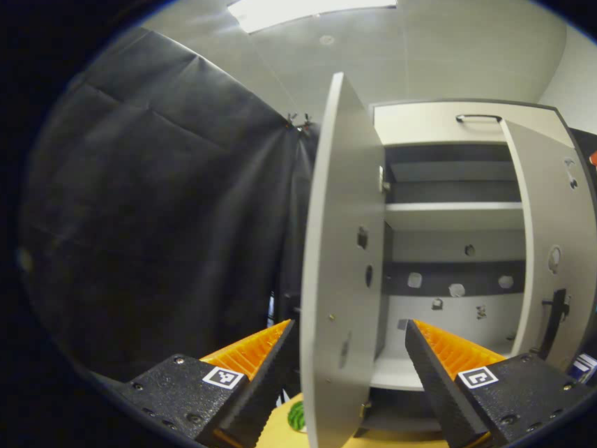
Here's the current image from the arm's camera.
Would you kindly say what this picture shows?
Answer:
It shows a wide-angle view of an open white cabinet beside hanging black sheeting, with a gripper's orange-padded fingers in the foreground.
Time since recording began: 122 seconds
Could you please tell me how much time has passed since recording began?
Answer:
122 seconds
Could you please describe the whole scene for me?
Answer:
A white cabinet stands with its doors open, showing mostly bare shelves and some small patches on its inner surfaces. Black sheeting hangs on the left, and a bright ceiling light shines overhead. Two black gripper fingers with orange pads and printed square markers reach in from the bottom.
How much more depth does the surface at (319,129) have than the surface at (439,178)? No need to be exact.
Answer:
~35 cm
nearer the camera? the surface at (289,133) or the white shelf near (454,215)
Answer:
the white shelf near (454,215)
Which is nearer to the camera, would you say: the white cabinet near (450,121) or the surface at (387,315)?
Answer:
the white cabinet near (450,121)
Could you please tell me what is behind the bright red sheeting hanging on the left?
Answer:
The sheeting is black, and what's behind it isn't visible.
